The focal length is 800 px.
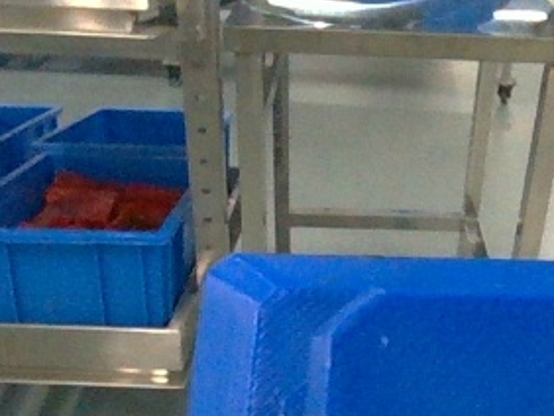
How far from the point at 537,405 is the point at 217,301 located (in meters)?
0.029

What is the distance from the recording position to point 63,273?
4.074ft

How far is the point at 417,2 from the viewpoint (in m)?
1.402

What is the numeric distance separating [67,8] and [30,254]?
1.315 ft

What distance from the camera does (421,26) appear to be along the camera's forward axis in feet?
4.073

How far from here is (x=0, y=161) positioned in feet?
5.769

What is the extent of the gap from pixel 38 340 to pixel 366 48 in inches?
26.43

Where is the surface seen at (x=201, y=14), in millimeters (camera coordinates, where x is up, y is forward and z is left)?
(265, 1137, 101)

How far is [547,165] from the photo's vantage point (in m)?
1.265

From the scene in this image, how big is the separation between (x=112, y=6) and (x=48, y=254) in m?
0.414

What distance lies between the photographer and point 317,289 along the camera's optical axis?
0.069m

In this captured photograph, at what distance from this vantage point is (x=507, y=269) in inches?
2.71

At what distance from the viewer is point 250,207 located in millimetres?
1350

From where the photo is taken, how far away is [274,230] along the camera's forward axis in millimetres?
2172

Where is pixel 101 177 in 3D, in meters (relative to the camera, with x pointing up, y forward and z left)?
(0.058, 1.657, 0.351)

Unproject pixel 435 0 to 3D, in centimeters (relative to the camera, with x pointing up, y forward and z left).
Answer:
(36.6, 142.3, -28.1)

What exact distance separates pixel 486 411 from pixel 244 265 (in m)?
0.025
